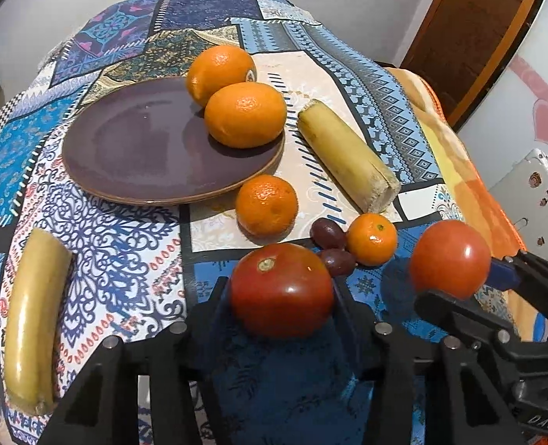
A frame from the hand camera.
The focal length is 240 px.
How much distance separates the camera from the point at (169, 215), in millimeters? Roughly 143 millimeters
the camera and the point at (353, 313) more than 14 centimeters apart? No
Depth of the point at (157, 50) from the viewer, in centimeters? Roughly 27.1 centimeters
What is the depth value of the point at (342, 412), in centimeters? Roughly 9.6 centimeters
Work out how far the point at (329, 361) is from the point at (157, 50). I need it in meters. Roughly 0.438 meters
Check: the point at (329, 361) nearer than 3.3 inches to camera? No
